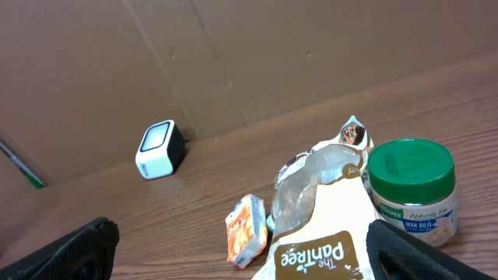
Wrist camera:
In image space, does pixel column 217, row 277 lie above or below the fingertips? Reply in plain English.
In the image, pixel column 217, row 277 is below the fingertips.
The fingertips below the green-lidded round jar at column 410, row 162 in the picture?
Yes.
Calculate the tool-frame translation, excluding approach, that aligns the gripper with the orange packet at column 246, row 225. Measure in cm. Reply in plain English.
The in-plane displacement from the gripper axis to the orange packet at column 246, row 225 amounts to 0.2cm to the left and 14.3cm down.
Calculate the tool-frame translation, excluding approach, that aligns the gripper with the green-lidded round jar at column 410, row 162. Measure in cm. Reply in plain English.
Aligning the claw with the green-lidded round jar at column 410, row 162 in gripper coordinates takes 14.4cm to the right and 4.0cm down.
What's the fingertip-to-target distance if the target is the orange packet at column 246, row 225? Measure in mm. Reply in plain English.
The gap from the gripper tips to the orange packet at column 246, row 225 is around 210mm.
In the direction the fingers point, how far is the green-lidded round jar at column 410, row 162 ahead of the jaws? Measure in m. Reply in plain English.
The remaining forward travel before the fingers are even with the green-lidded round jar at column 410, row 162 is 0.122m.
